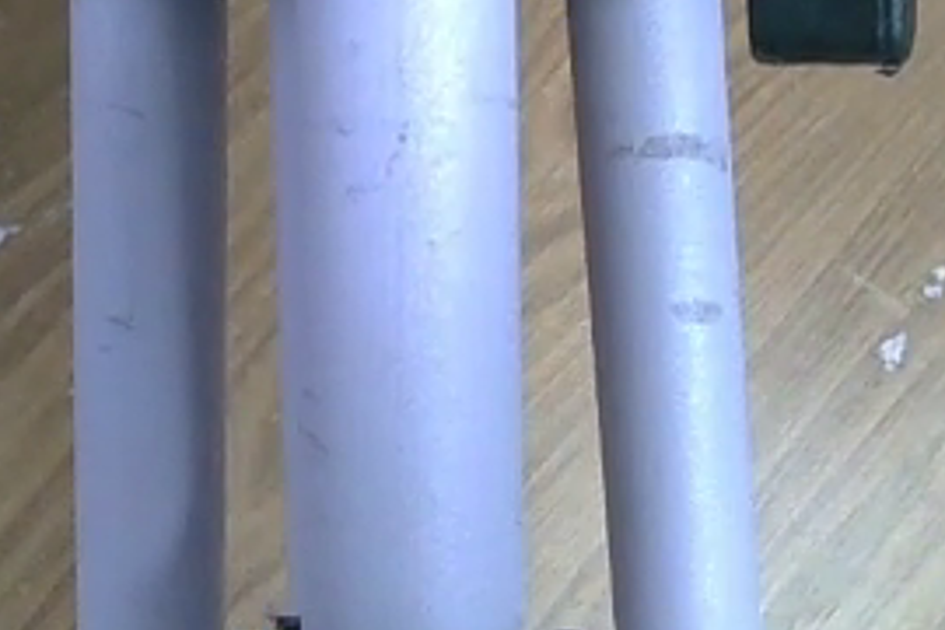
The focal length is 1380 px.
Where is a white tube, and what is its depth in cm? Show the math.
Position in the image: (645, 22)
Edges: (599, 423), (746, 413)
Span in the image = √((746 - 599)² + (423 - 413)²) = 147 px
Physical span ≈ 1.1 cm
Distance = focal length · physical span / span in the image = 1380 · 1.1 / 147 = 10.3 cm
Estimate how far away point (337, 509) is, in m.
0.081
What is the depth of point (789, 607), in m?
0.199
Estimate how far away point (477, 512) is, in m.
0.081
